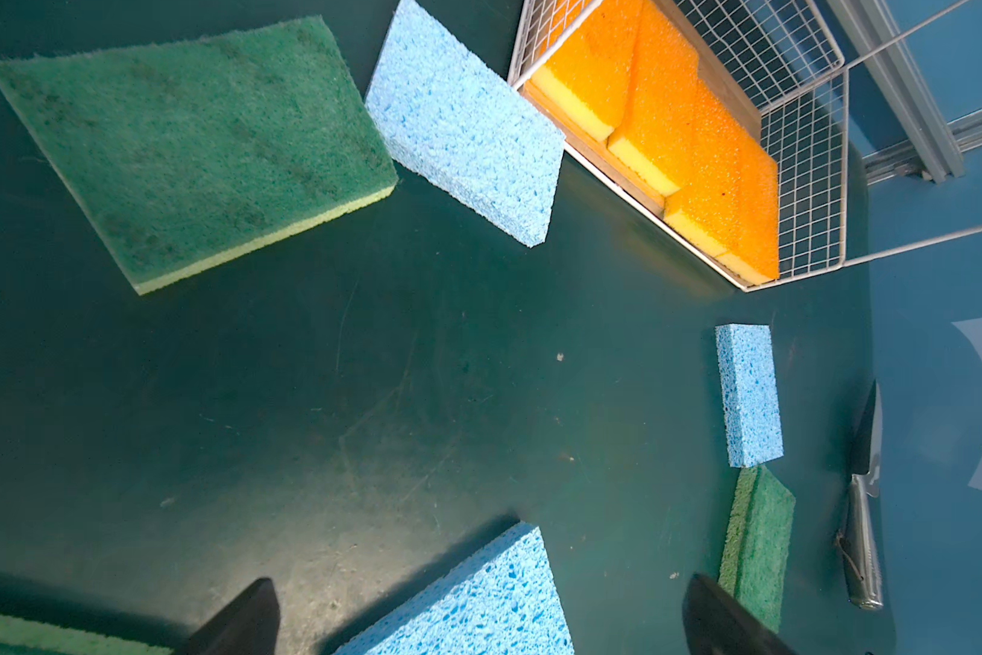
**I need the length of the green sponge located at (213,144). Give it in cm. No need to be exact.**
Roughly 11 cm.

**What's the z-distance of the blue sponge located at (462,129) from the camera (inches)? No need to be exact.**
Roughly 9 in.

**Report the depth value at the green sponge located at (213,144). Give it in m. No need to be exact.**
Roughly 0.15 m.

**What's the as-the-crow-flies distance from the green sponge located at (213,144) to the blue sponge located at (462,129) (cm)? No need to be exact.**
Roughly 12 cm.

